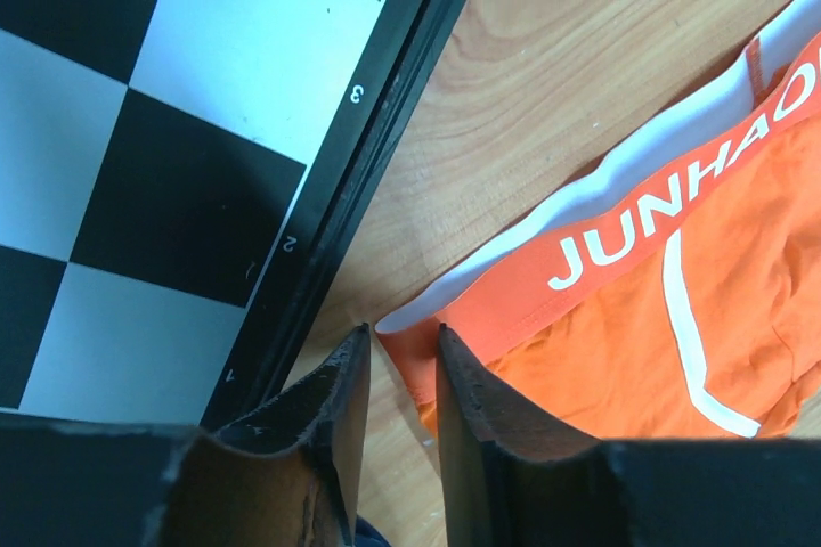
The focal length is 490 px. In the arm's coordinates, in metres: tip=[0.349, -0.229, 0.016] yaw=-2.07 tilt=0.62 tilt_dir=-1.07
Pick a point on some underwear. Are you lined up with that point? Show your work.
Underwear: at (668, 304)
Where the gripper would land if lowered straight down: (397, 330)
Offset right in the picture ≈ 0.111 m
Offset up in the picture ≈ -0.007 m, after correcting for the viewing angle (in raw pixels, the point is above the landing spot)
Picture right, in the arm's axes = (cos(yaw), sin(yaw)) = (cos(-2.07), sin(-2.07)) = (-0.479, -0.878)
Picture up, in the arm's axes = (-sin(yaw), cos(yaw)) = (0.878, -0.479)
Move = offset right · picture right + offset up · picture up = 0.111 · (-0.479, -0.878) + (-0.007) · (0.878, -0.479) = (-0.059, -0.094) m
Target = tip + move = (0.349, -0.229) + (-0.059, -0.094) = (0.290, -0.323) m
Distance to move = √((-0.059)² + (-0.094)²) = 0.111 m
Lined up (within 0.02 m)? 0.111 ≥ 0.02, so no
